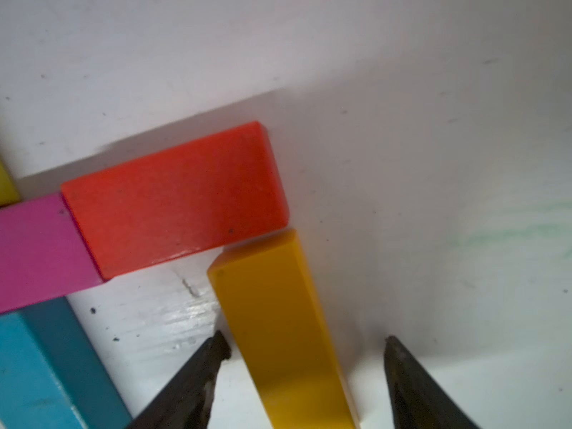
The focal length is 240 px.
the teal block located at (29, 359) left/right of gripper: left
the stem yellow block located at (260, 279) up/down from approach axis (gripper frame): up by 3.8 cm
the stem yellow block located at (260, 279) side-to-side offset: left by 1.1 cm
